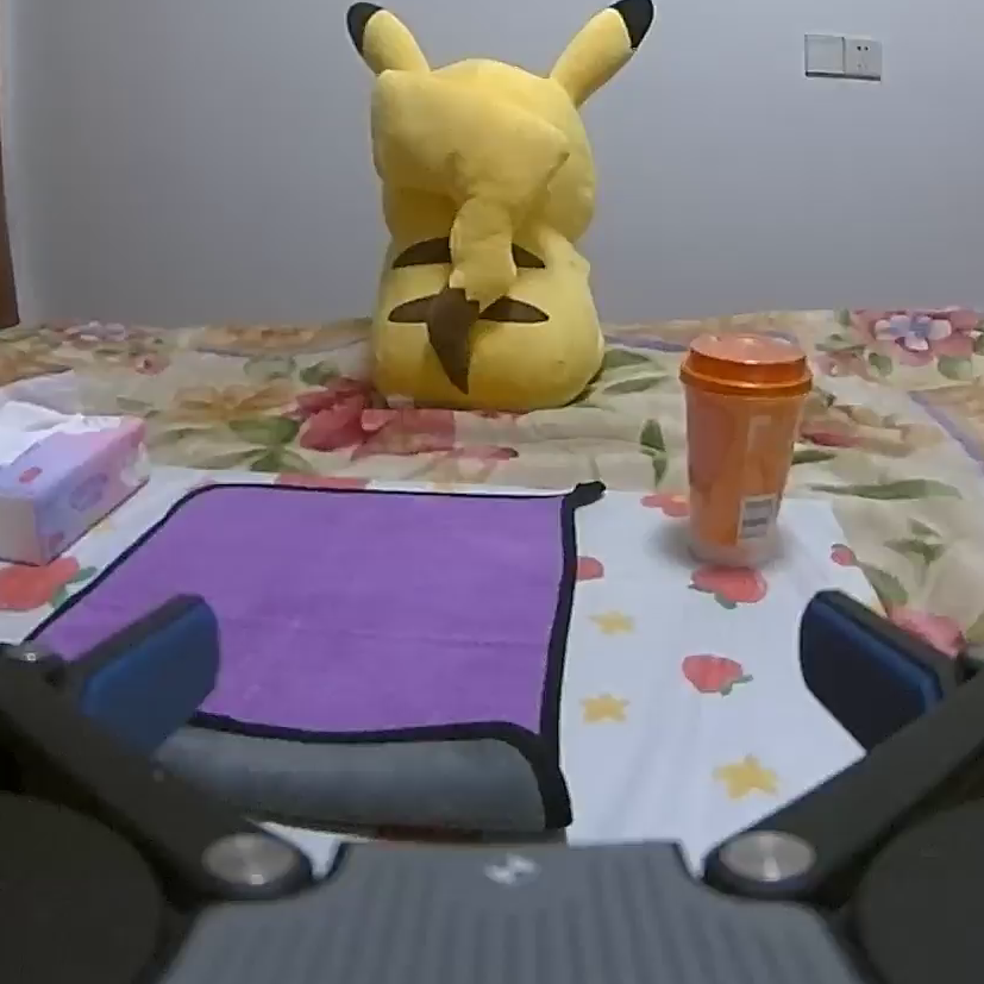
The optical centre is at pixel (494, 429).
**Please state where the yellow plush toy is relative to the camera as three numbers (x, y, z) in inches, using axes x forward, y left, z up.**
31.4, 1.0, 8.1

**Provide the 3D position vector of the orange cup in the camera's frame, axes x forward, y left, z up, in inches.**
19.8, -5.4, 0.2

